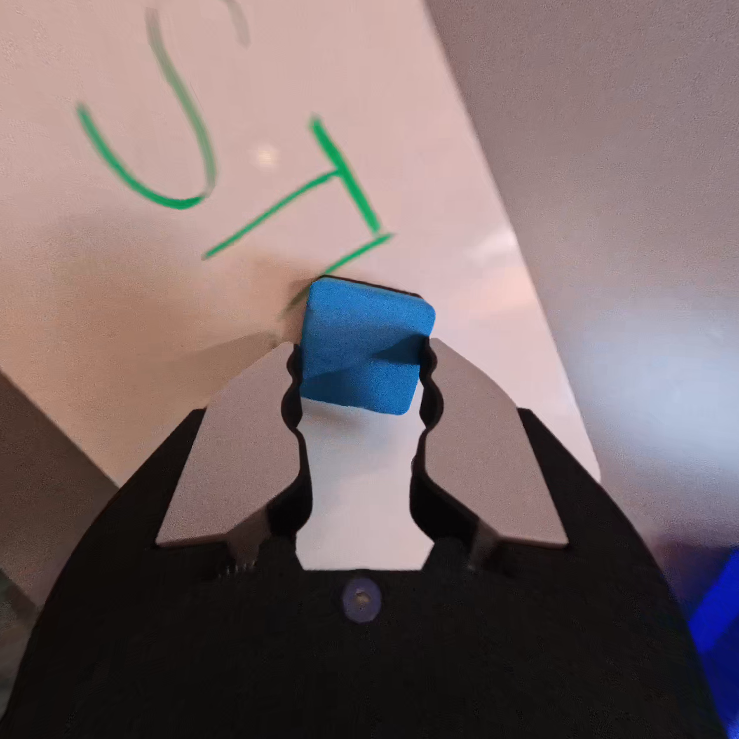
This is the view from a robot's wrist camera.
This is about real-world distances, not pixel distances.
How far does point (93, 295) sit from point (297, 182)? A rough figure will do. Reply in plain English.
About 10 centimetres, straight-line.
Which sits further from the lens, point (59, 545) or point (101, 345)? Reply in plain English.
Looks like point (59, 545).
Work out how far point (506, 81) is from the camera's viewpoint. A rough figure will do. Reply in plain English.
Its depth is about 12 centimetres.
